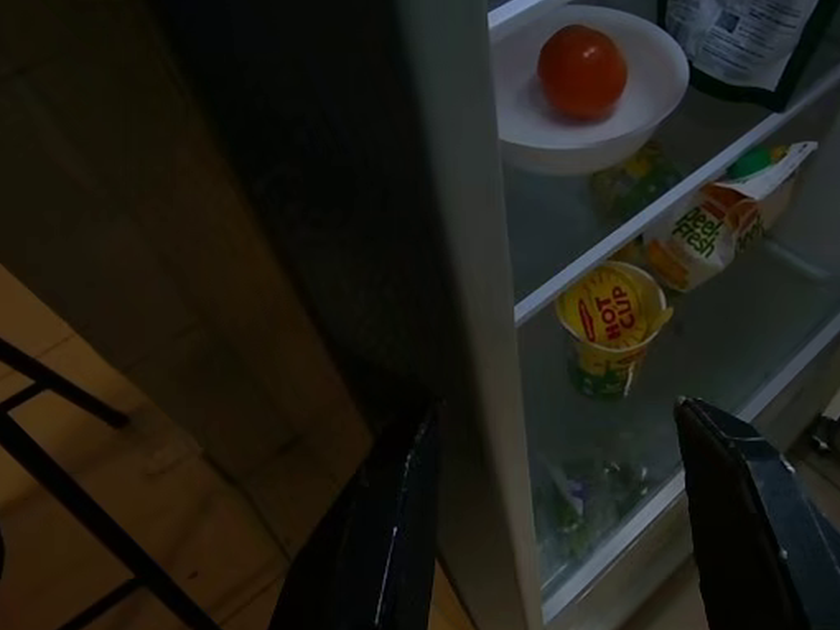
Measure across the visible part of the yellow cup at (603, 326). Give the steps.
Physical size ~ 11.6 cm
Opposite edges: (573, 380), (636, 268)
Size in the image = sqrt((636 - 573)**2 + (380 - 268)**2) = 129 px
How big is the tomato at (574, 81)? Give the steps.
Physical size ~ 5.8 cm
Opposite edges: (556, 109), (605, 35)
Size in the image = sqrt((605 - 556)**2 + (109 - 35)**2) = 89 px
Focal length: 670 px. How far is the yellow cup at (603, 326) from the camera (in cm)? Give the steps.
Depth = focal length * physical size / size in the image = 670 * 11.6 / 129 = 60.2 cm
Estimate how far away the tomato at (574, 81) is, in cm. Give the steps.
Depth = focal length * physical size / size in the image = 670 * 5.8 / 89 = 43.7 cm
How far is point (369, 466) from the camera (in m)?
0.09
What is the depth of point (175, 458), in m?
1.03
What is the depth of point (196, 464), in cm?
101.8
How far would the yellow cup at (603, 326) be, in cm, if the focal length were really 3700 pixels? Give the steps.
Depth = focal length * physical size / size in the image = 3700 * 11.6 / 129 = 332.7 cm
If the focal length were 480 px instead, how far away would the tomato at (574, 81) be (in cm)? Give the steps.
Depth = focal length * physical size / size in the image = 480 * 5.8 / 89 = 31.3 cm
